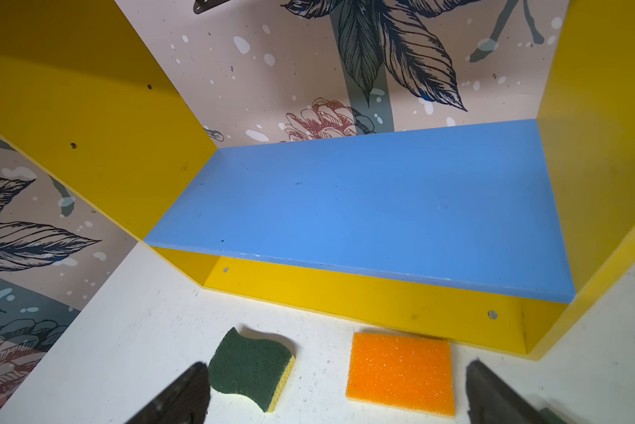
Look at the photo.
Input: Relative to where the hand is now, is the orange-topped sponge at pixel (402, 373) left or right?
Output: Right
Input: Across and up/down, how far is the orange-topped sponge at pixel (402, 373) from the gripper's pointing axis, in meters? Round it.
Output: 0.07 m right, 0.18 m down
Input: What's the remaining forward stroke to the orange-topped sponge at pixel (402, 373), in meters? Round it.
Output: 0.13 m
